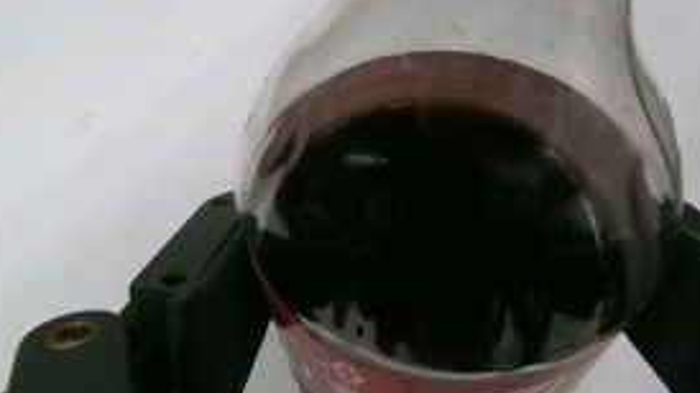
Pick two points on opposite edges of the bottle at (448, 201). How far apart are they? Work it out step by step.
True size: about 6.7 cm
Endpoints: (238, 194), (680, 210)
Size in the image = sqrt((680 - 238)^2 + (210 - 194)^2) = 442 px
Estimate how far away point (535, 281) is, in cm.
6.9
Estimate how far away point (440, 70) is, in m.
0.065
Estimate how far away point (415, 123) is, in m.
0.067
